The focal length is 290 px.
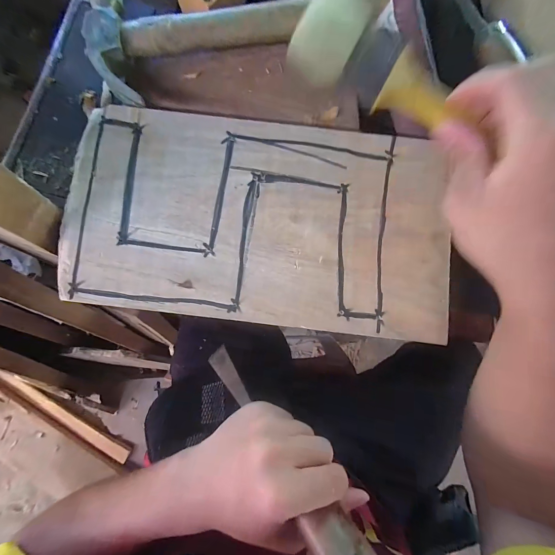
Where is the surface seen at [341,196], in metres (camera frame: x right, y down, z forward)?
(0.055, -0.070, 0.248)

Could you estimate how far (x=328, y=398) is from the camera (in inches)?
20.91

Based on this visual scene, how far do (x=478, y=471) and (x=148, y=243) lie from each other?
347 mm

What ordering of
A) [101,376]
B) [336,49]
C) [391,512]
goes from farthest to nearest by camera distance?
1. [101,376]
2. [391,512]
3. [336,49]

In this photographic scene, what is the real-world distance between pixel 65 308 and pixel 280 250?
1.414 feet

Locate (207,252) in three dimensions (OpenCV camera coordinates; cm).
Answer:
(-5.9, -2.2, 24.2)

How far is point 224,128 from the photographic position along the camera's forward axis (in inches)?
9.89

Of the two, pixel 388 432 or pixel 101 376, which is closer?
pixel 388 432

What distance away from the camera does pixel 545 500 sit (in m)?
0.215

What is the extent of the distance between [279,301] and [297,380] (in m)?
0.367

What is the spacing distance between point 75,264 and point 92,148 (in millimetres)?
103

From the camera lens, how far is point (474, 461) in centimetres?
25.3

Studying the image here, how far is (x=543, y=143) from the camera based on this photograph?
0.139 meters

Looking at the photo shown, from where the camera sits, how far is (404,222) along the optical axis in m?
0.246

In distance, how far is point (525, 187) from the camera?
0.150m

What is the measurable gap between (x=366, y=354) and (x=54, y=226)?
0.930 m

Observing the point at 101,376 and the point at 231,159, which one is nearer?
the point at 231,159

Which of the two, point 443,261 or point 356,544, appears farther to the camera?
point 443,261

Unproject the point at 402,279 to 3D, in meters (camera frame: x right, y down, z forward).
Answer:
(0.105, 0.001, 0.242)

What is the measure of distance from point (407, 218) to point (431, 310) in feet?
0.262

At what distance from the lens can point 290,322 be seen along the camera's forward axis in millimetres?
234

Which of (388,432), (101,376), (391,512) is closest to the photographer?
(391,512)

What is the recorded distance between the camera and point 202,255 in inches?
9.51
